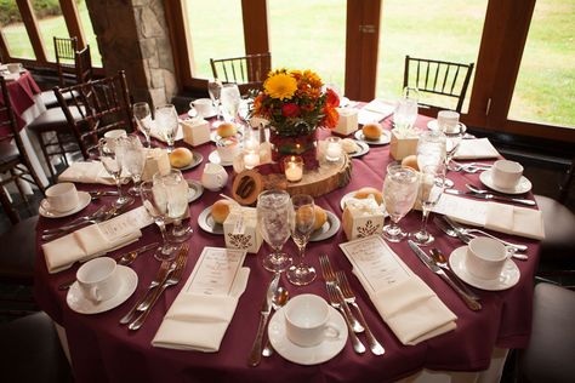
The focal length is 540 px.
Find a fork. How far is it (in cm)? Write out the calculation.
Pixel: (164, 286)
Edges: (134, 329), (188, 245)
Span in the image = sqrt((188 - 134)^2 + (329 - 245)^2) = 100 px
Real span ≈ 19.2 cm
Depth = focal length * real span / span in the image = 540 * 19.2 / 100 = 103.7 cm
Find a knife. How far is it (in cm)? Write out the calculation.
Pixel: (262, 323)
Edges: (252, 366), (275, 273)
Span in the image = sqrt((275 - 252)^2 + (366 - 273)^2) = 96 px
Real span ≈ 15.5 cm
Depth = focal length * real span / span in the image = 540 * 15.5 / 96 = 87.2 cm
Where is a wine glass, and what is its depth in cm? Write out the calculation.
Pixel: (302, 238)
Edges: (300, 285), (303, 194)
Span in the image = sqrt((303 - 300)^2 + (285 - 194)^2) = 91 px
Real span ≈ 17.1 cm
Depth = focal length * real span / span in the image = 540 * 17.1 / 91 = 101.5 cm
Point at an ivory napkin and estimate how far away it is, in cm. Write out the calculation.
Pixel: (398, 292)
Edges: (352, 241), (437, 335)
Span in the image = sqrt((437 - 352)^2 + (335 - 241)^2) = 127 px
Real span ≈ 22.5 cm
Depth = focal length * real span / span in the image = 540 * 22.5 / 127 = 95.7 cm
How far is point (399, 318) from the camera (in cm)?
93.1
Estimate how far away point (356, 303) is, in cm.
96.8
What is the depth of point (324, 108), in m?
1.303
